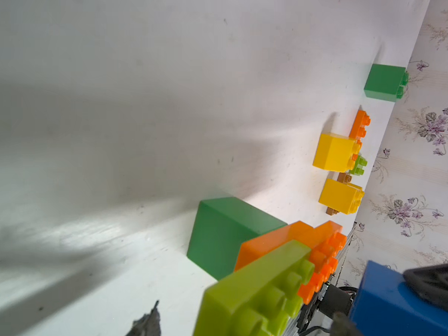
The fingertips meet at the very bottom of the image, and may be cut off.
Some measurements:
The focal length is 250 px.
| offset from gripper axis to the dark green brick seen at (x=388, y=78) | Right by 17.8 centimetres; up by 5.8 centimetres |
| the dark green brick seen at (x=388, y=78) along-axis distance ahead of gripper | 27.3 centimetres |
